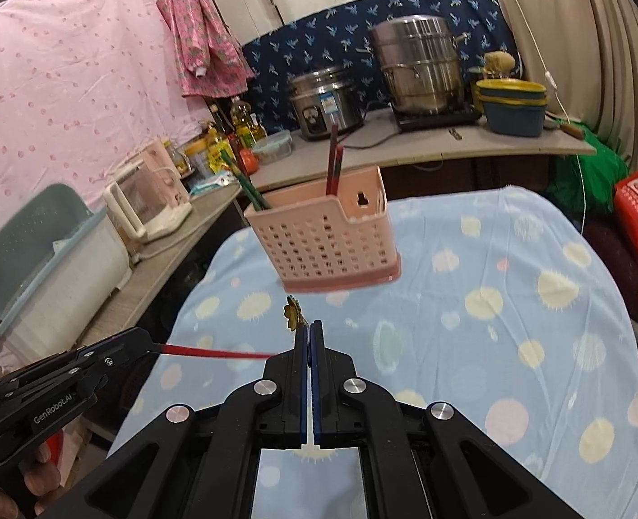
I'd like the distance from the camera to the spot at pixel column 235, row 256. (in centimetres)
56.1
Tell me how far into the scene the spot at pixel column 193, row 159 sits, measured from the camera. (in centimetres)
96.7
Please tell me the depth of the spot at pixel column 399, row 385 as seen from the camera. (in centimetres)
26.6
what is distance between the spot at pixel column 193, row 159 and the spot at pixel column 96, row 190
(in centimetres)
41.1
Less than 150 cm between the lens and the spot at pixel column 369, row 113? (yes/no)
yes
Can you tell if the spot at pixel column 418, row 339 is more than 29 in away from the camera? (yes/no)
no
